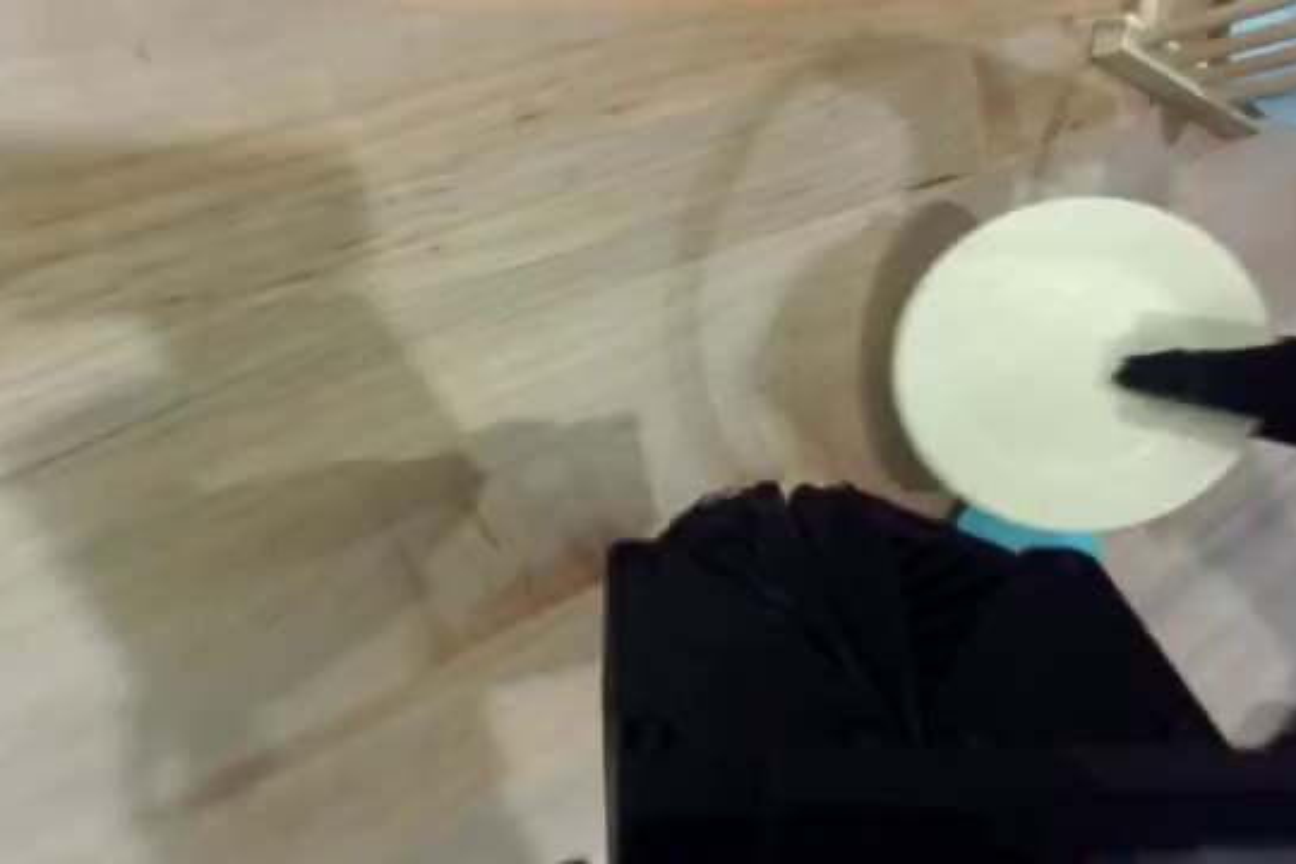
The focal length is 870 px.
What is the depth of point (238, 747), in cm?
23.9
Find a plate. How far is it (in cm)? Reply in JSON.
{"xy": [1086, 284], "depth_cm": 31.9}
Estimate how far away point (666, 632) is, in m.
0.15
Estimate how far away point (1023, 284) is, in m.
0.32
